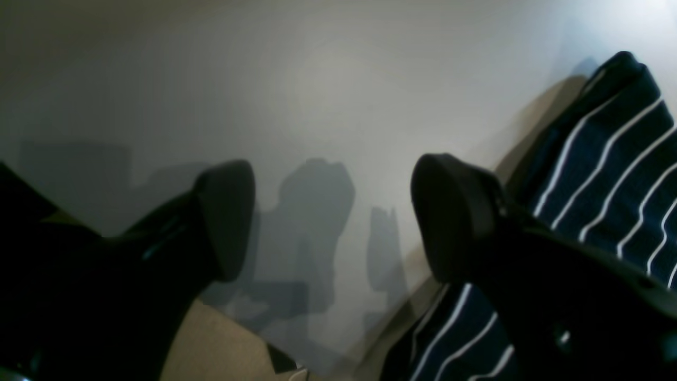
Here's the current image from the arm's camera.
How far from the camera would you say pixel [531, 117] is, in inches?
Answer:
7.0 in
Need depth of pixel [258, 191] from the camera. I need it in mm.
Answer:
159 mm
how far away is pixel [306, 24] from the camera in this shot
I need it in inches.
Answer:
6.4 in
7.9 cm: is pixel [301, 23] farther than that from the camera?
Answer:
yes
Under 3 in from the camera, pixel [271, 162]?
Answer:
no
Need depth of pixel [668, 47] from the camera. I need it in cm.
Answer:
19.1 cm
